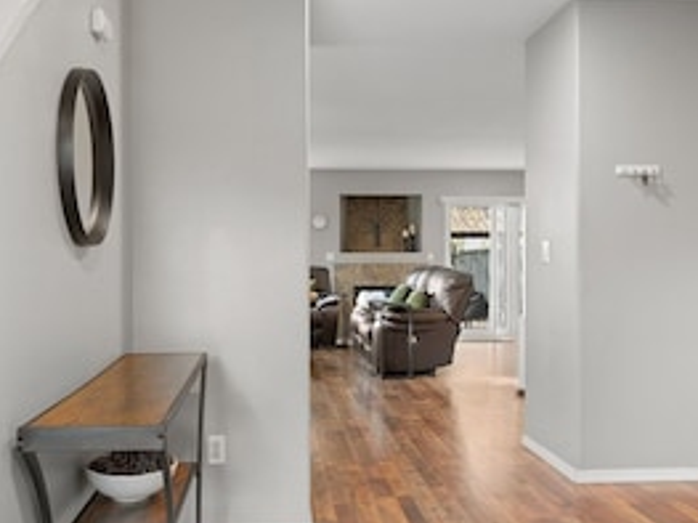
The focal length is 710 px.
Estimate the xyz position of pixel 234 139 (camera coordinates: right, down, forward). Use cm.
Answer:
(-47, -49, 286)

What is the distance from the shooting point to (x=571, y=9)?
385 centimetres

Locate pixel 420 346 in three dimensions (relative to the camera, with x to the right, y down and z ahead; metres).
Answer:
(0.71, 0.86, 7.30)

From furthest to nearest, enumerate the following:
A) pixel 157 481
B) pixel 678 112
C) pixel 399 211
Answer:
pixel 399 211 > pixel 678 112 > pixel 157 481

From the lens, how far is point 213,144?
2.85 meters

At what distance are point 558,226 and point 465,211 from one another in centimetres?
739

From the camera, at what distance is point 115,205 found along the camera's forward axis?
2.55 metres

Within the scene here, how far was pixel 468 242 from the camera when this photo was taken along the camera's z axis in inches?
452

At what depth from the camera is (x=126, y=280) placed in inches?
108

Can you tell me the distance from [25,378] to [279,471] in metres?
1.47

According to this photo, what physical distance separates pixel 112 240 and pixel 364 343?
5919 millimetres

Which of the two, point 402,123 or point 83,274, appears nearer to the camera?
point 83,274

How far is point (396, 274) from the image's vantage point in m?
10.9

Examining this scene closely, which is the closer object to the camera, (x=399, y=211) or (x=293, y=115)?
(x=293, y=115)

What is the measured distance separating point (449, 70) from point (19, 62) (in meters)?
4.18

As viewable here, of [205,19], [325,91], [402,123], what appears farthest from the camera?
[402,123]

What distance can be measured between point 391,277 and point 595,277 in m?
7.17

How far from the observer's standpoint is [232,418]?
2.88 m

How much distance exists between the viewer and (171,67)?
112 inches

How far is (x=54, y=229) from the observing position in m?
1.89

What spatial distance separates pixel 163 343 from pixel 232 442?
1.61 ft

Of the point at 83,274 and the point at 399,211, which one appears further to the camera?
the point at 399,211

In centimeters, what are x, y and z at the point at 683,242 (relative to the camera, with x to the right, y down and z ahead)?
(175, -10, 384)
